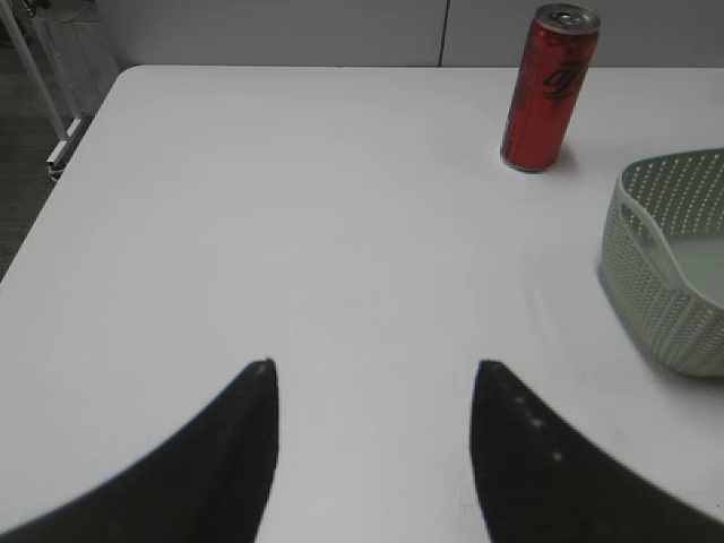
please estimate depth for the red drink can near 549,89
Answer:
0.510 meters
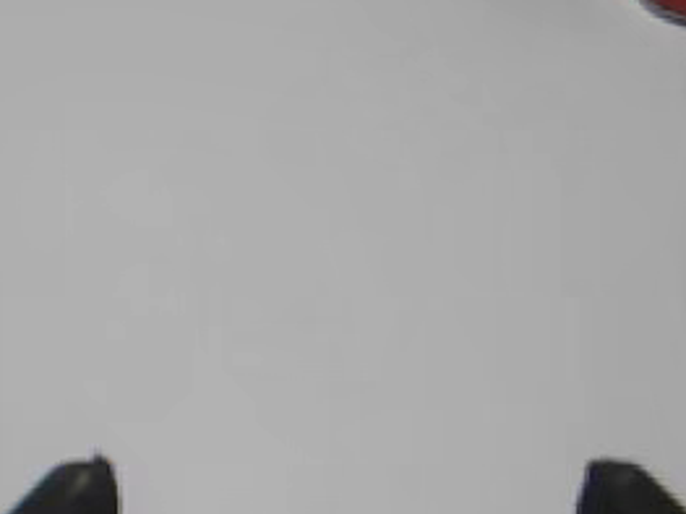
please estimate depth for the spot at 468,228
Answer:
0.489 meters
